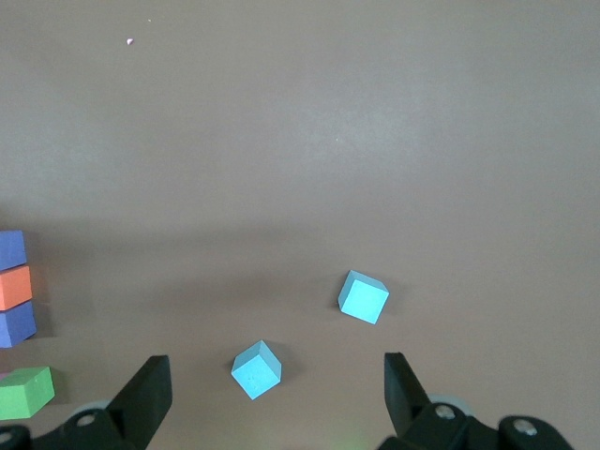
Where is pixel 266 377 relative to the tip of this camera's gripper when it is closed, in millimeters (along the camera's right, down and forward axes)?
(-49, 193, 441)

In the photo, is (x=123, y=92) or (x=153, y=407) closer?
(x=153, y=407)

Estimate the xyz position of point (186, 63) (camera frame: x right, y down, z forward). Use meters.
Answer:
(-0.188, -0.265, 0.584)

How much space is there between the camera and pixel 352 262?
0.632m

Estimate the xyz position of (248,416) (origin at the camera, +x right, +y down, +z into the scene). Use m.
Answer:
(-0.100, 0.356, 0.675)

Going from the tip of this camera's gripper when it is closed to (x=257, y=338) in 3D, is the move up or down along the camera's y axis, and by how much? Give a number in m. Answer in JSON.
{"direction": "down", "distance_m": 0.143}

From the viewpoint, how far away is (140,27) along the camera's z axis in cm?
57.6

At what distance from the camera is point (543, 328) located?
2.135 ft

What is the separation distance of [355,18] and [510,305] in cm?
55.8

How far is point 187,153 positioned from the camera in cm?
60.5

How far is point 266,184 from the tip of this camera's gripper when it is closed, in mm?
470

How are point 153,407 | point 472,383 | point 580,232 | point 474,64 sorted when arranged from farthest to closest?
point 472,383 > point 580,232 > point 474,64 > point 153,407

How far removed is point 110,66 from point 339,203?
1.438 ft

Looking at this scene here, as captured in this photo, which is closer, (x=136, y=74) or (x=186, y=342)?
(x=136, y=74)

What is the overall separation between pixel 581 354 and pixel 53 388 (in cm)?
97.5

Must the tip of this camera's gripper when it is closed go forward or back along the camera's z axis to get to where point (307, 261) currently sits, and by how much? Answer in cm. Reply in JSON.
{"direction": "forward", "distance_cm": 46.8}

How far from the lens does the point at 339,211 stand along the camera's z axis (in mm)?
619

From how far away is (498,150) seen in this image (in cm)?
60.5

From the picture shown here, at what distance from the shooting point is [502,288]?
0.640 m

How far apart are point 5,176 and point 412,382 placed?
74.1 cm

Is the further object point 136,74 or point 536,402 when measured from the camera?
point 536,402

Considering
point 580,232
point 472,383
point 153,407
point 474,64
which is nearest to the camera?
point 153,407

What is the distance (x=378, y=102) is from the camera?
23.36 inches

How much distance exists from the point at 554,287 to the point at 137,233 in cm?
74.0

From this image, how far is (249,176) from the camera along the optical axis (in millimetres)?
611

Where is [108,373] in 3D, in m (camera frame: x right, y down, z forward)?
(-0.357, 0.271, 0.662)

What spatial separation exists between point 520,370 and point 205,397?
584 millimetres
